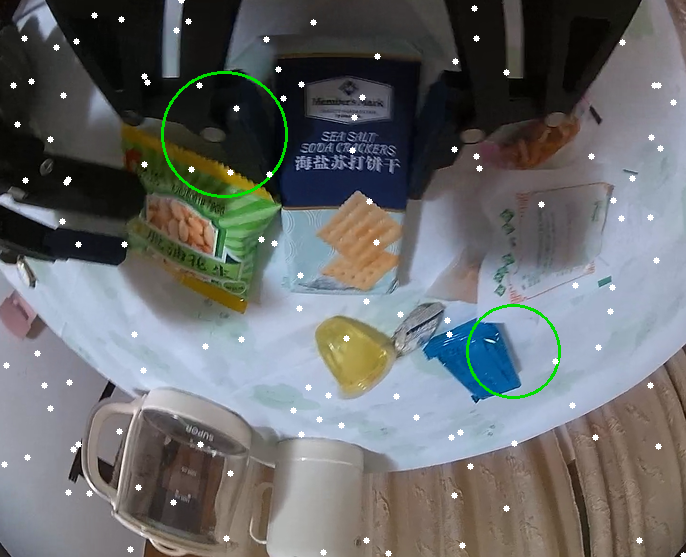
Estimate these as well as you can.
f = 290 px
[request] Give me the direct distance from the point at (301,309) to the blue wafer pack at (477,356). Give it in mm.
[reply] about 118 mm
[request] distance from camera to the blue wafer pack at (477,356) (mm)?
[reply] about 172 mm
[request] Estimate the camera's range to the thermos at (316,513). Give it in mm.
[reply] about 256 mm
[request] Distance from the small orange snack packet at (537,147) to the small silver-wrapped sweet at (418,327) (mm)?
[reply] about 119 mm
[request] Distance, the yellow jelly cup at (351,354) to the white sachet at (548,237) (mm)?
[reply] about 126 mm
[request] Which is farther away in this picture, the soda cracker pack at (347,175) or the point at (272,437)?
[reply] the point at (272,437)
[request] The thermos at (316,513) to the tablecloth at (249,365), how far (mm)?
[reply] about 209 mm
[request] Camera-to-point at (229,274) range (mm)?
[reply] about 140 mm
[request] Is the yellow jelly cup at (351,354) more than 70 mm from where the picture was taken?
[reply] yes
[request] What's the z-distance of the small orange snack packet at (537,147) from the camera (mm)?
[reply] about 93 mm
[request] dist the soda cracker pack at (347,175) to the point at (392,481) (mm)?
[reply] about 910 mm
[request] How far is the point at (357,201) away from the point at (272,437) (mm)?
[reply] about 341 mm
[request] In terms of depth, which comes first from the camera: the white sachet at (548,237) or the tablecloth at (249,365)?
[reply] the white sachet
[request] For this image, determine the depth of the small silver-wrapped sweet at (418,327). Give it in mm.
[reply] about 169 mm
